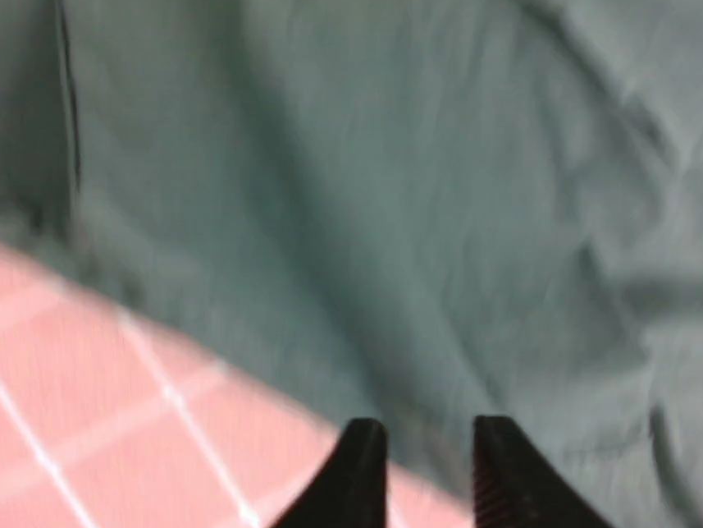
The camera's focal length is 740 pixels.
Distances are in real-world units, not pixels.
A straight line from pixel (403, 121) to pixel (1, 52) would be 128 mm long.
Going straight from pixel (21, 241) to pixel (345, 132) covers 108 mm.
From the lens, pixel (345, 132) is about 262 mm away.
